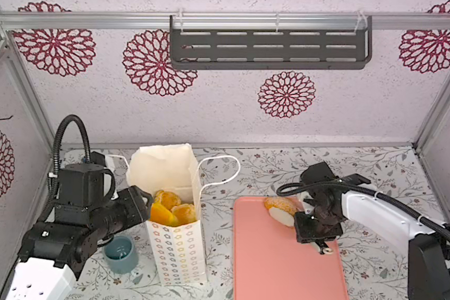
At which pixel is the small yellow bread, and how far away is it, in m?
(185, 213), 0.887 m
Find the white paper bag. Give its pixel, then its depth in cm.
(153, 169), 90.4 cm
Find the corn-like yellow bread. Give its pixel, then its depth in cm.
(168, 199), 96.0 cm
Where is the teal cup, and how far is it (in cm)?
(122, 258), 90.6 cm
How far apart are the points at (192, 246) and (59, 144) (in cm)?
34.8
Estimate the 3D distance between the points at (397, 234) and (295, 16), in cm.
60.5
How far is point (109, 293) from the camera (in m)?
0.926
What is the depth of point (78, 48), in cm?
102.1
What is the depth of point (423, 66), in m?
1.079
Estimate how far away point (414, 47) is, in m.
1.033
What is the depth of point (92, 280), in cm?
94.9
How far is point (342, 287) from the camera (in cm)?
92.7
